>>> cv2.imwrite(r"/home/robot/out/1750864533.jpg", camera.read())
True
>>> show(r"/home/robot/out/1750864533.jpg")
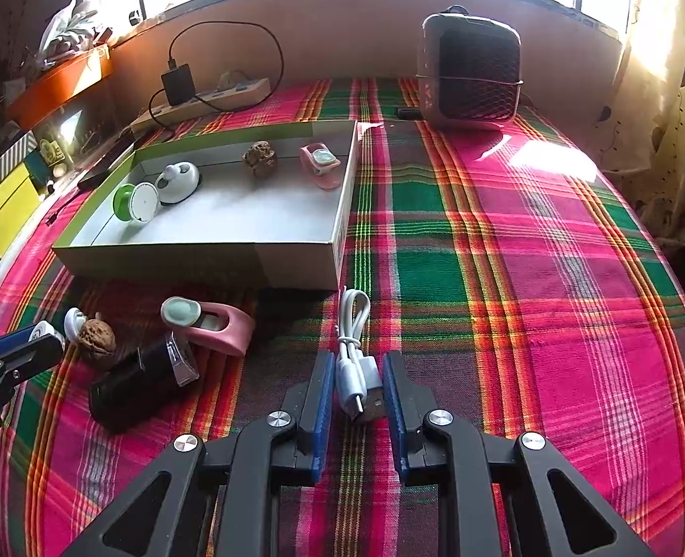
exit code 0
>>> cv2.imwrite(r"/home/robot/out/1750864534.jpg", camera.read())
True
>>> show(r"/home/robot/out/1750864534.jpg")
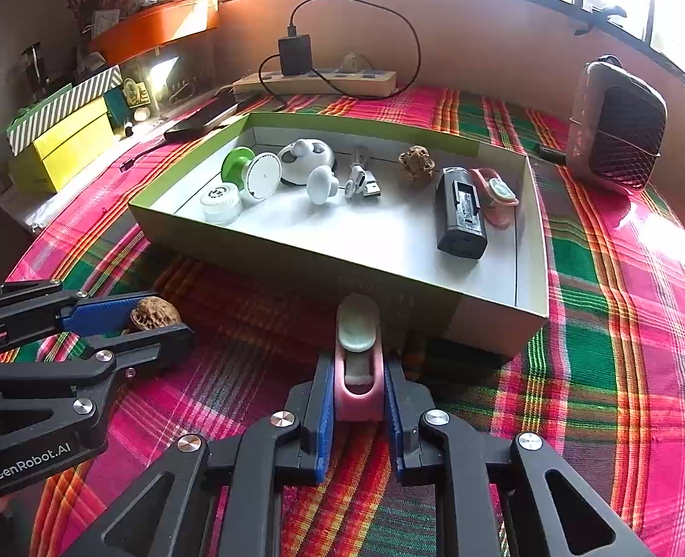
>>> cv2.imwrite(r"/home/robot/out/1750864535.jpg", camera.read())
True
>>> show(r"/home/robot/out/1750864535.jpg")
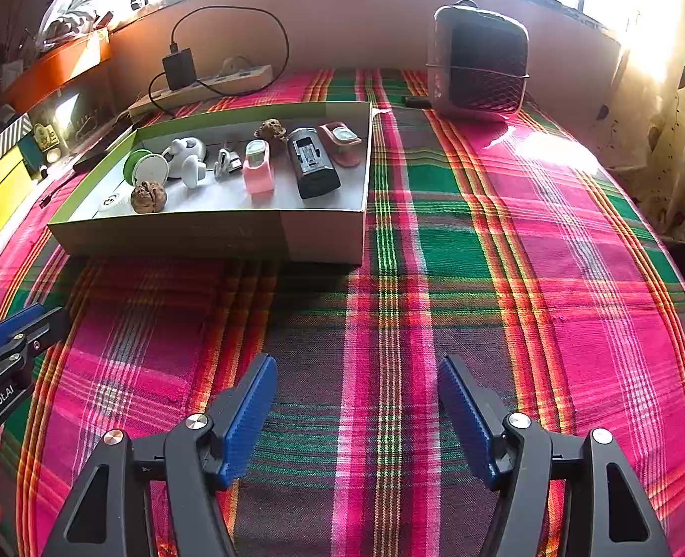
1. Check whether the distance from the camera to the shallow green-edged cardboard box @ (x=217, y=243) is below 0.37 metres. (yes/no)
Yes.
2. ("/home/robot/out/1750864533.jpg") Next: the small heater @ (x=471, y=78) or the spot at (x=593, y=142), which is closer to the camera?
The small heater @ (x=471, y=78).
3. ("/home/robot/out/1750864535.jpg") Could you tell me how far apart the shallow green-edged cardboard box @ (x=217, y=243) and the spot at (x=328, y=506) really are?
About 0.133 metres.
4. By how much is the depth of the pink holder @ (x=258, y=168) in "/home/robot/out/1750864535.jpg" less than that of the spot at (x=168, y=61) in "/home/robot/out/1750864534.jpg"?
0.195 metres.
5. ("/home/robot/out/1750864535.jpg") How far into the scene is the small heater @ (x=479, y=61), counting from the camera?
About 0.225 metres.
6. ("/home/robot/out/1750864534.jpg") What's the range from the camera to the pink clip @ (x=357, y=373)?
About 0.106 metres.
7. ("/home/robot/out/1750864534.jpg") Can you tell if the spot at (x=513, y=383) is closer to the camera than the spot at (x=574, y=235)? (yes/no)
Yes.
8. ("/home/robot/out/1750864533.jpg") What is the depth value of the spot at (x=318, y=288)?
About 0.162 metres.
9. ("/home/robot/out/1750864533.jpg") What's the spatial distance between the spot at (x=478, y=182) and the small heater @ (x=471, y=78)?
About 0.121 metres.
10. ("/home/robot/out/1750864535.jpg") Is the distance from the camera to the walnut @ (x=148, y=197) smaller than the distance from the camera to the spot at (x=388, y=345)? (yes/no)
No.
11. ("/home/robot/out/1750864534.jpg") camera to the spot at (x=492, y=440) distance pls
About 0.068 metres.
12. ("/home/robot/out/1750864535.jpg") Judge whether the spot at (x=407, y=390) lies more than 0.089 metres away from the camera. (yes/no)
Yes.
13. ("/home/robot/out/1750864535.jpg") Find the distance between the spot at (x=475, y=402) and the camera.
About 0.079 metres.
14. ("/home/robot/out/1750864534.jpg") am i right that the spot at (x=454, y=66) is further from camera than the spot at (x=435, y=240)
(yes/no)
Yes.
